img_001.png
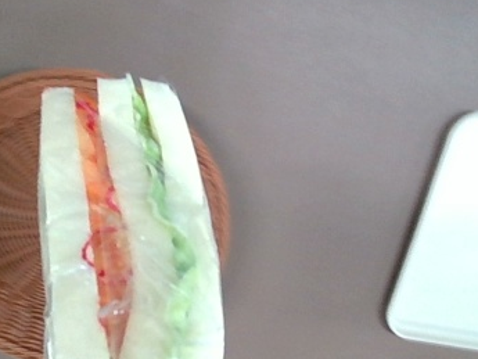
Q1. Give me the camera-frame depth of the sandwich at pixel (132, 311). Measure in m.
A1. The depth is 0.128 m.

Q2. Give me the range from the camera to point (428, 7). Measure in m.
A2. The camera is 0.551 m from point (428, 7).

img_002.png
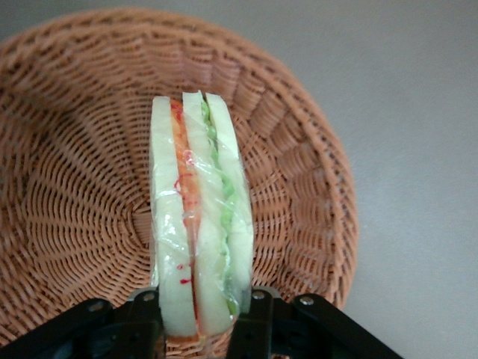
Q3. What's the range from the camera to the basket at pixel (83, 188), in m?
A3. Roughly 0.229 m.

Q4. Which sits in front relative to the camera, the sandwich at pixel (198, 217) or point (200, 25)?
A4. Looks like the sandwich at pixel (198, 217).

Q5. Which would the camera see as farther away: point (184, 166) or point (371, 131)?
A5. point (371, 131)

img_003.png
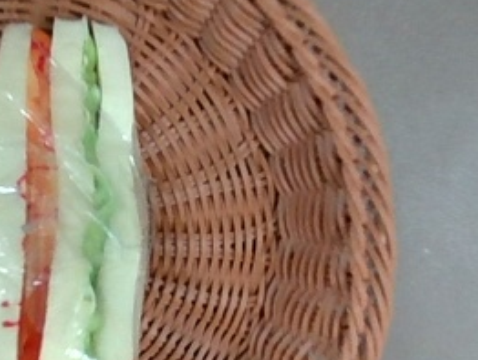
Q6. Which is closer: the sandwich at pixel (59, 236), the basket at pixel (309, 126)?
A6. I'd say the sandwich.

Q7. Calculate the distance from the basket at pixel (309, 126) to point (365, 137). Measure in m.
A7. About 0.023 m apart.

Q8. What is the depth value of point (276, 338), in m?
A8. That's 0.294 m.

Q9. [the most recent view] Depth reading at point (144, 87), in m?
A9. Around 0.286 m.

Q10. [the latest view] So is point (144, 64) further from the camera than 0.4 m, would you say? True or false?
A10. false

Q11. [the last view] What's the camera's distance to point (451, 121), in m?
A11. Point (451, 121) sits about 0.314 m away.

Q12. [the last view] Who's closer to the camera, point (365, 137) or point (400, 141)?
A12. Pretty sure it's point (365, 137).

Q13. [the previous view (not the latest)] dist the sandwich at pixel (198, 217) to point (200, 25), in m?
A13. Straight line: 0.122 m.

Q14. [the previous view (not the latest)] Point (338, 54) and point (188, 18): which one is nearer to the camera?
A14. The closer one is point (188, 18).

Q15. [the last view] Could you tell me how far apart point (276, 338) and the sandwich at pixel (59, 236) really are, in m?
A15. They're about 0.121 m apart.

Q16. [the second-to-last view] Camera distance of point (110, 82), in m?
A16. Approximately 0.209 m.

